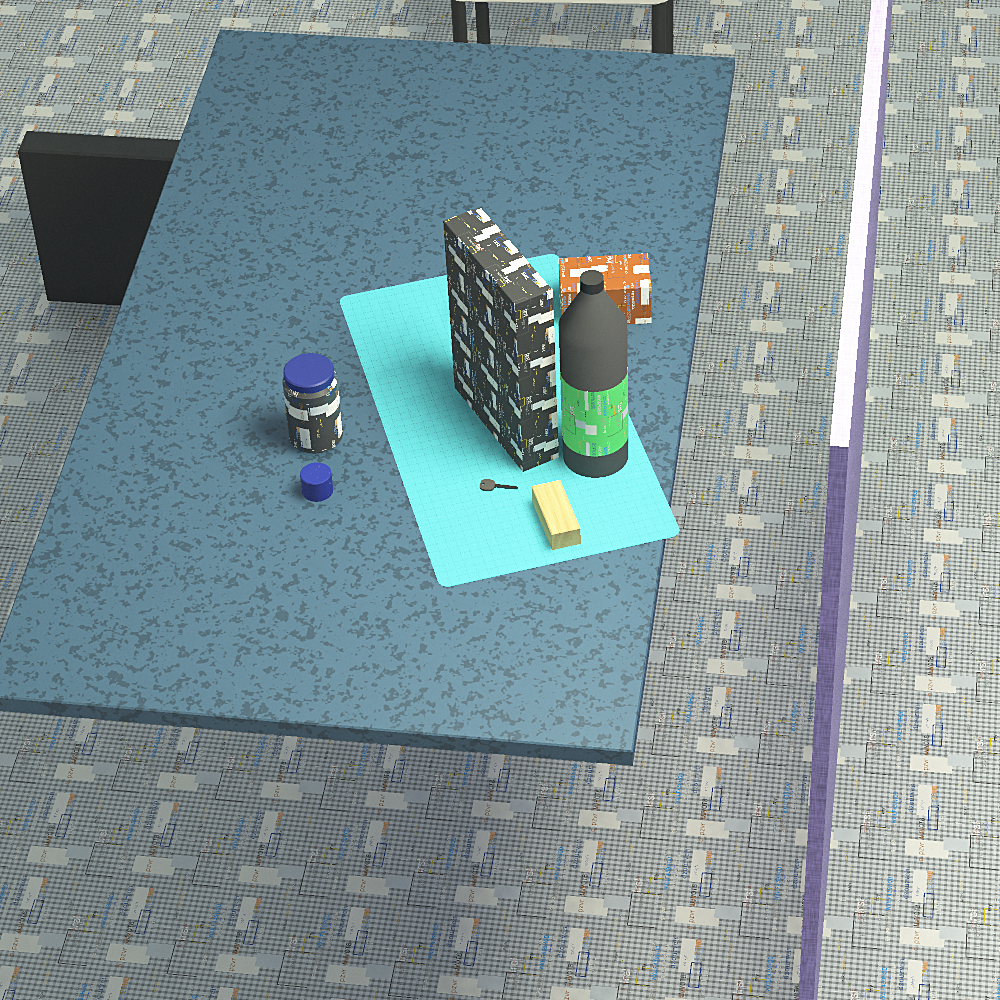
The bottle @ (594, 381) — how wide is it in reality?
0.3 feet.
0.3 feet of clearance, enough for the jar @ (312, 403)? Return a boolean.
True
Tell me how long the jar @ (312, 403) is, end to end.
0.4 feet.
